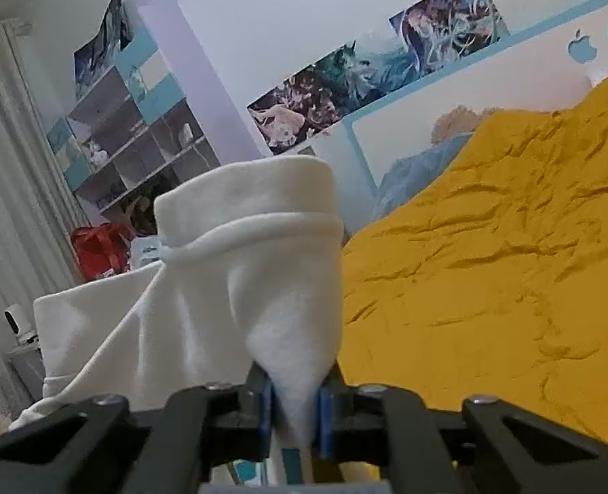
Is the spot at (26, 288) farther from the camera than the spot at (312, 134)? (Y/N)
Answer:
Y
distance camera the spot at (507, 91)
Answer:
Seen from the camera, the spot at (507, 91) lies at a depth of 1.74 m.
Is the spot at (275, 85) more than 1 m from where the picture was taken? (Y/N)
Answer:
Y
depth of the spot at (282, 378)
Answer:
Seen from the camera, the spot at (282, 378) lies at a depth of 0.12 m.
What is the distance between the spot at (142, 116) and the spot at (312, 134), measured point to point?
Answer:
Measured in 3D, the distance from the spot at (142, 116) to the spot at (312, 134) is 0.89 m.
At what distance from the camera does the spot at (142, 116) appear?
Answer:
Seen from the camera, the spot at (142, 116) lies at a depth of 2.48 m.
